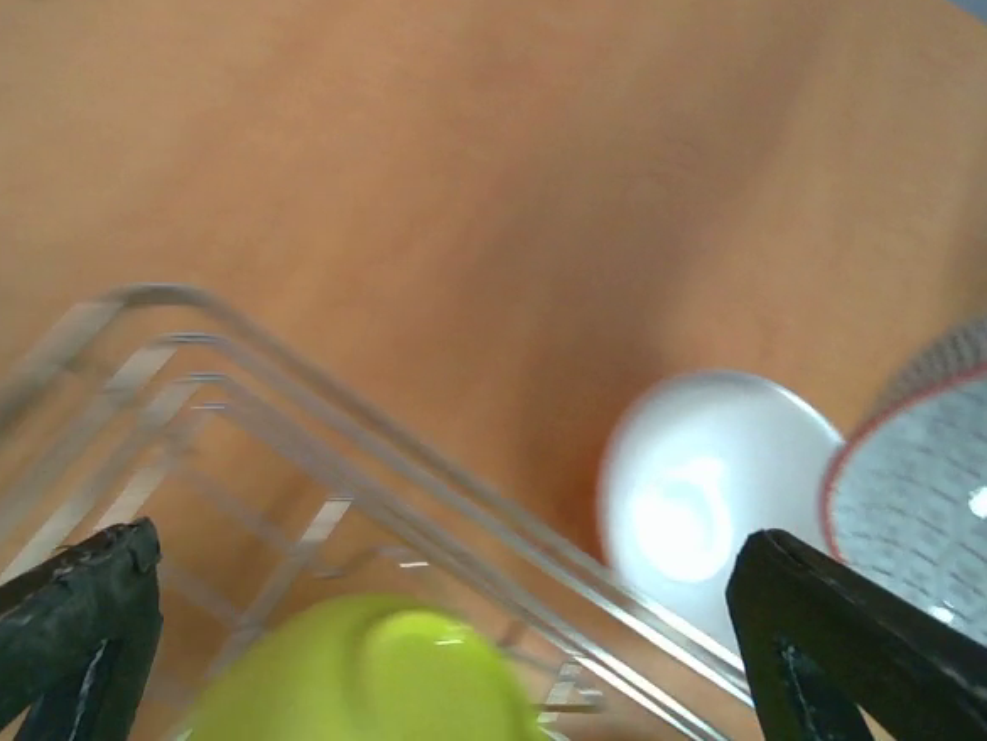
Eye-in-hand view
### Does the white bowl at pixel (719, 458) have to shift right or left so it's in the horizontal middle of the photo? Answer in JSON.
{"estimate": "left"}

### When the white bowl at pixel (719, 458) is the comparison point, does the yellow-green bowl at pixel (366, 665) sit farther from the camera or closer to it? Answer in JSON.
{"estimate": "closer"}

### Seen from the camera, does the dish rack at pixel (134, 412) have to move closer or farther to get over to the yellow-green bowl at pixel (366, 665)? Answer in JSON.
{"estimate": "closer"}

